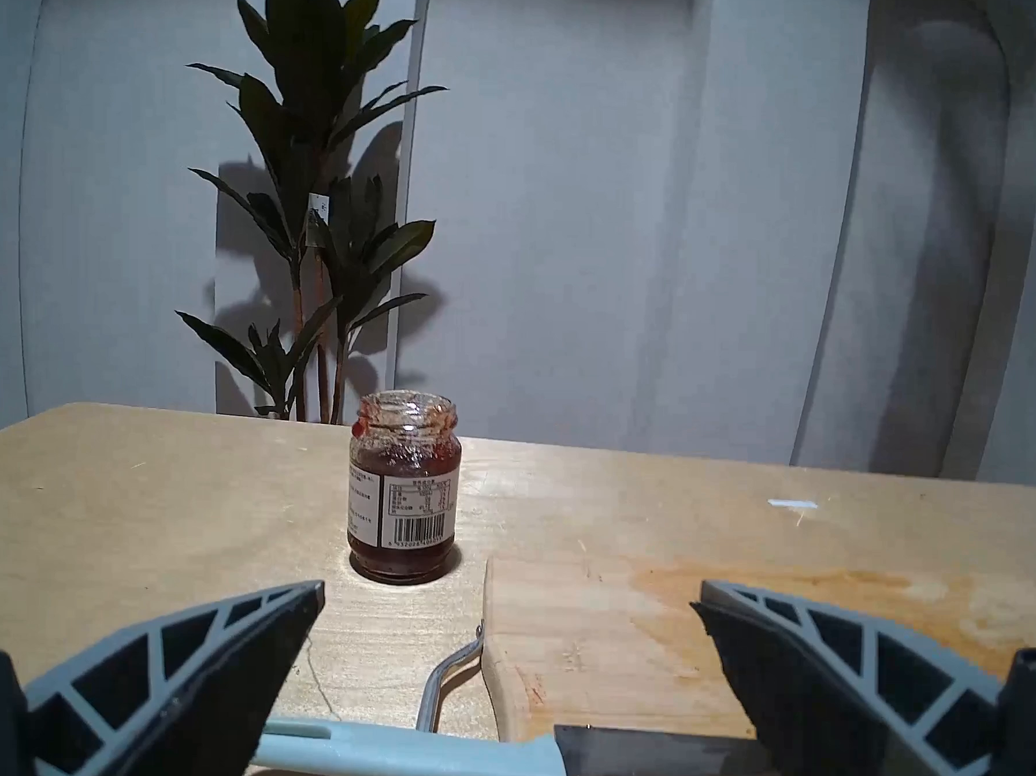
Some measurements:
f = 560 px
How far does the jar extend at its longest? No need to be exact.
100 millimetres

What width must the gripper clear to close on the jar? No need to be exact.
53 millimetres

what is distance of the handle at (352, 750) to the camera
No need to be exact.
154 millimetres

